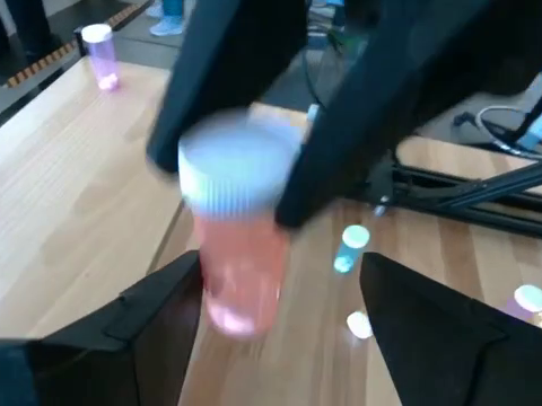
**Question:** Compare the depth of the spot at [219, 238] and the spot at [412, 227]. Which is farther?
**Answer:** The spot at [412, 227]

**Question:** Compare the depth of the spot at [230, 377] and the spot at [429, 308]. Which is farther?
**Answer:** The spot at [230, 377]

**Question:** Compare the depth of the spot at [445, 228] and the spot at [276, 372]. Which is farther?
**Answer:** The spot at [445, 228]

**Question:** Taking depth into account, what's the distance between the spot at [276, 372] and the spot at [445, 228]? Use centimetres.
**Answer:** 30.6 cm

